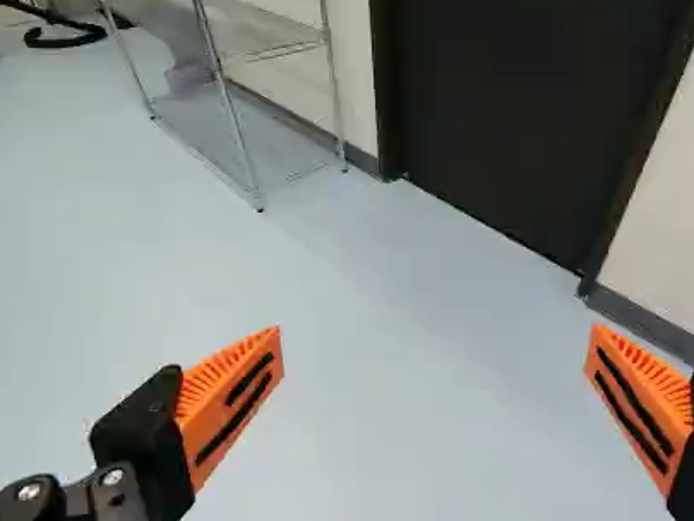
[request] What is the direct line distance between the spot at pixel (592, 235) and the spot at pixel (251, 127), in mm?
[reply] 1784 millimeters
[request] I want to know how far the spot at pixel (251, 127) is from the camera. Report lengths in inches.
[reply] 88.7 inches
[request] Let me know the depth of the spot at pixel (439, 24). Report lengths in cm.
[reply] 119.7 centimeters
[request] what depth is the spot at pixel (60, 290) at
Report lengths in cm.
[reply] 145.4 centimeters
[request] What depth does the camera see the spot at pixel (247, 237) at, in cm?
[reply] 156.2 centimeters
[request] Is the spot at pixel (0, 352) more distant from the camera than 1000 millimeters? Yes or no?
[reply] yes
